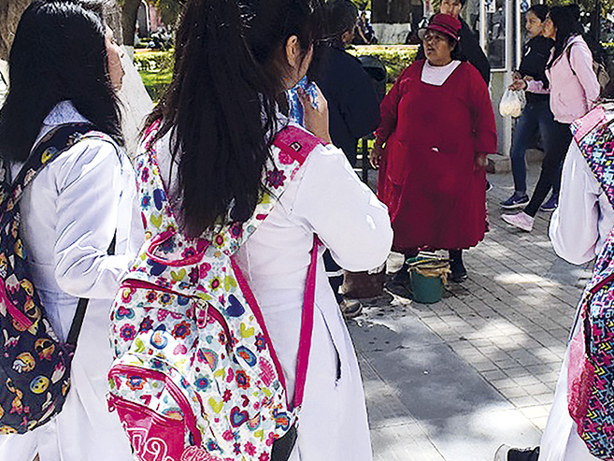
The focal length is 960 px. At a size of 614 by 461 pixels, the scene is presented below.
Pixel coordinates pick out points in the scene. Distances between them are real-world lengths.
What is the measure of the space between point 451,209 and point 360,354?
1.28 meters

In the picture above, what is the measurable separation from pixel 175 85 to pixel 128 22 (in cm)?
2735

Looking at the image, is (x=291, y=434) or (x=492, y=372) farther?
(x=492, y=372)

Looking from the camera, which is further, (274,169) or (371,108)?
(371,108)

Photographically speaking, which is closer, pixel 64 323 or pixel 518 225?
pixel 64 323

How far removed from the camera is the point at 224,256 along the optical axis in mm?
2081

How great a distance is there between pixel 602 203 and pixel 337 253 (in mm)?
696

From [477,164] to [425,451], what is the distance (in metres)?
2.47

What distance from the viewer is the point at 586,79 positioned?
301 inches

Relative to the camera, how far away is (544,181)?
8.00m

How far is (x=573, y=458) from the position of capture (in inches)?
93.2

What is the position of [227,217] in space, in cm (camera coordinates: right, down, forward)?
(-17, -3, 207)

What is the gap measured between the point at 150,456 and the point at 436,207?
4.19 meters

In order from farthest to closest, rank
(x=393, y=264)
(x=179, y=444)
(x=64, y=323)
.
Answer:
1. (x=393, y=264)
2. (x=64, y=323)
3. (x=179, y=444)

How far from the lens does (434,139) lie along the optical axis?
19.4ft

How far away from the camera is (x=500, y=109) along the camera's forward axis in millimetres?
8403

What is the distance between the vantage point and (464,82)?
231 inches

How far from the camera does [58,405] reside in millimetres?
2612

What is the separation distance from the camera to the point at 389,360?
519cm

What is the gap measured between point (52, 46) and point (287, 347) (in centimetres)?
105

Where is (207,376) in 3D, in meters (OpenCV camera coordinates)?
(-0.21, 0.30, 2.03)

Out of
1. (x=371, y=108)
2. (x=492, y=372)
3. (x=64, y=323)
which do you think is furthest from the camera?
(x=371, y=108)

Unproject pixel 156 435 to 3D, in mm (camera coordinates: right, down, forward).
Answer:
(-309, 424, 2032)
